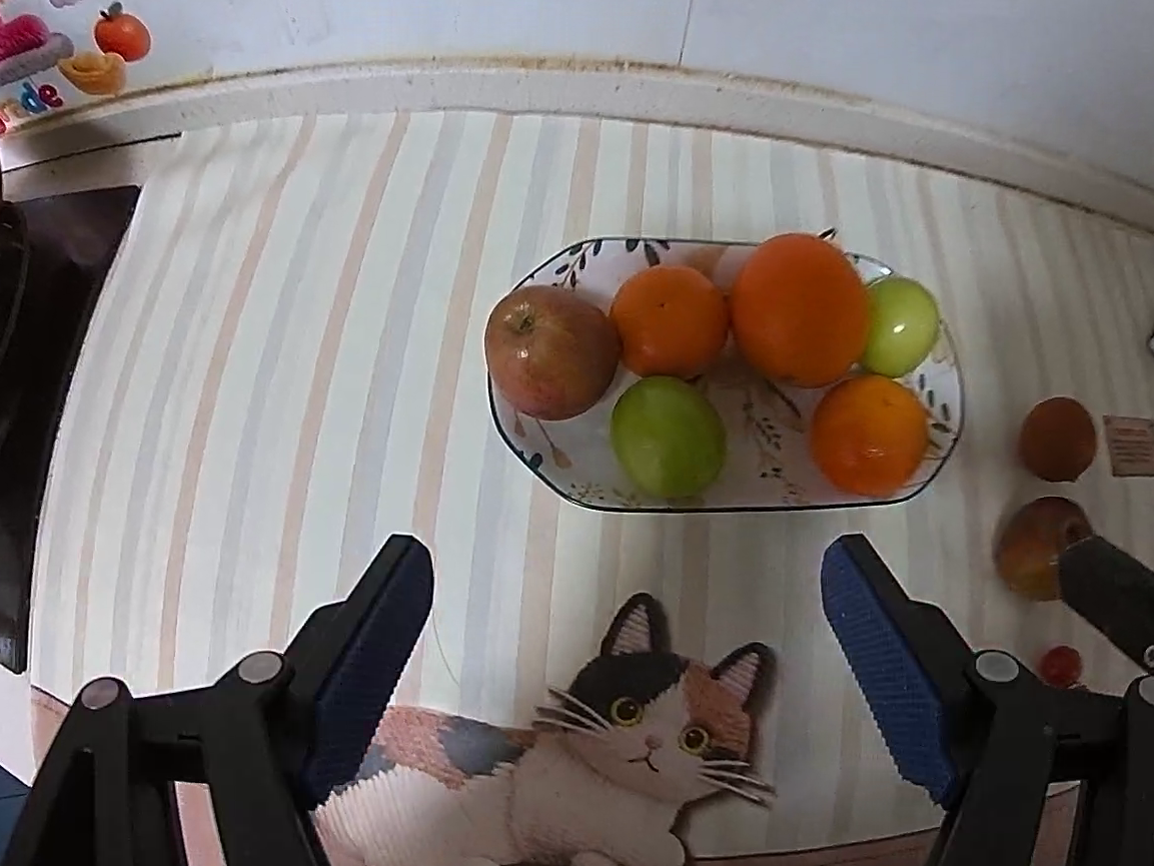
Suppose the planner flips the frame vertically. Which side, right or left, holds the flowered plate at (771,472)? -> right
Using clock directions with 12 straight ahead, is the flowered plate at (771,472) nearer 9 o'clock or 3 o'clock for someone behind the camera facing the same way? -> 3 o'clock
